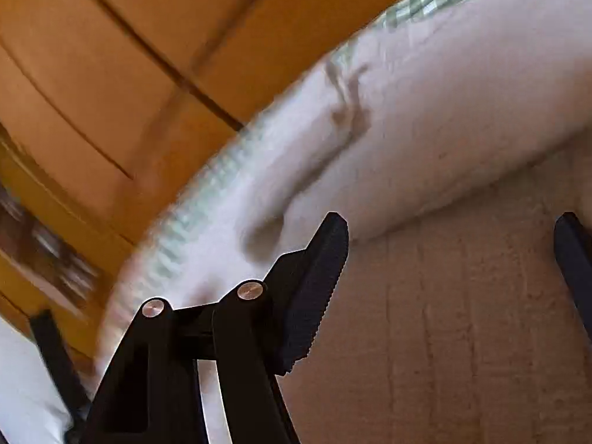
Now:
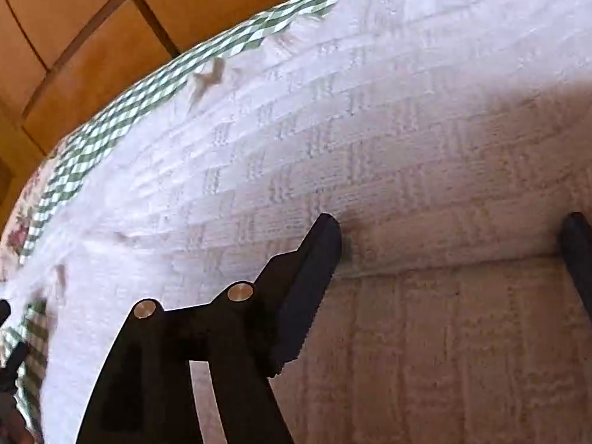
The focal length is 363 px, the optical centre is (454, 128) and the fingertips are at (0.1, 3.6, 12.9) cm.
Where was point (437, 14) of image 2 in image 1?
[435, 34]
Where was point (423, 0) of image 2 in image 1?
[422, 25]
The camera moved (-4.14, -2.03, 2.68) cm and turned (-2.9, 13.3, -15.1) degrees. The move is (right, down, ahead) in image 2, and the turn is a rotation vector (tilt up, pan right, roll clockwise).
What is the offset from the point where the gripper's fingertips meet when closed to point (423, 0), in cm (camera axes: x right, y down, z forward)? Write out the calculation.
Match in image 1: (422, 25)
Lens distortion: small
Without the rotation = (422, 25) rotated by (2.9, -13.3, 15.1) degrees = (366, -16)
Parallax in x = 366 - 423 = -57 px
Pixels from centre = 366 - 454 = -88 px
Depth = (focal length * move right - pixels from centre * move ahead) / parallax = (363 * (-4.14) - (-88) * 2.68) / (-57) = (-1502.82 - (-235.84)) / (-57) = -1266.98 / (-57) = 22.2 cm
Right of the camera ≈ -2.0 cm
Down from the camera ≈ -8.1 cm
Offset = (right, down, depth) - fingertips = (-2.0, -8.1, 22.2) - (0.1, 3.6, 12.9) = (-2.1, -11.7, 9.3) cm
Between the fingers? no
